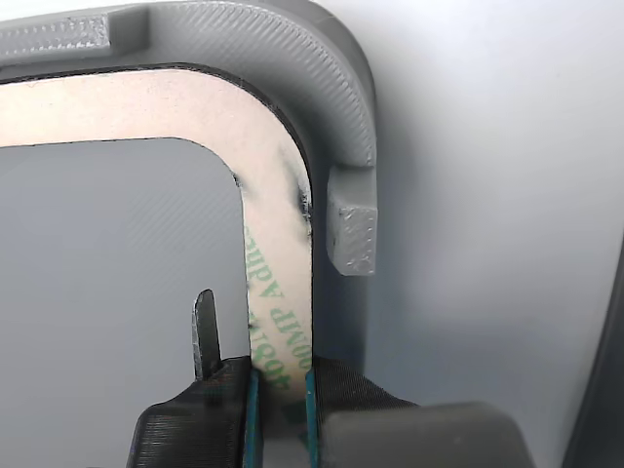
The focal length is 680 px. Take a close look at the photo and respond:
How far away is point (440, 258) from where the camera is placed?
194 mm

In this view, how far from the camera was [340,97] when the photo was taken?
12.1 centimetres

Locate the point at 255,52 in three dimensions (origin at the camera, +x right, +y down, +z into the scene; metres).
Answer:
(-0.012, -0.036, 0.118)

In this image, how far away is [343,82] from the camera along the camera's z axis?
12.0 centimetres

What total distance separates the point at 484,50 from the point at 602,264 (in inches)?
3.01

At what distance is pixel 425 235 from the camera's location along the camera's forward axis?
0.19 m

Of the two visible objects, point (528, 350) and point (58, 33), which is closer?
point (58, 33)

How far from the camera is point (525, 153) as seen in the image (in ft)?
0.58

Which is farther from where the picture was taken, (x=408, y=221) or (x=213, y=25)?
(x=408, y=221)

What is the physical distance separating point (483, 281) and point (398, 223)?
32mm

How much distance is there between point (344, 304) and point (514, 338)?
0.09 m

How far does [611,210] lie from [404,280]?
2.65 inches

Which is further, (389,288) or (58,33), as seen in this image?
(389,288)

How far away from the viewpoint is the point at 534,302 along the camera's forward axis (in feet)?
0.65

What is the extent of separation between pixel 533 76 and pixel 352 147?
0.240 feet

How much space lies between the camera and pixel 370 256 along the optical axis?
0.11 meters

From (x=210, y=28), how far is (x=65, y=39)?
2.9 centimetres

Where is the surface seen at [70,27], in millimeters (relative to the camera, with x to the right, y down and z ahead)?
(-42, -37, 99)

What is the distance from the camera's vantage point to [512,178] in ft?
0.60

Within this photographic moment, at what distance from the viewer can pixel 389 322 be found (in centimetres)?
20.4

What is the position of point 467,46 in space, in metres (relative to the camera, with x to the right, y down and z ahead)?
(0.038, -0.054, 0.166)
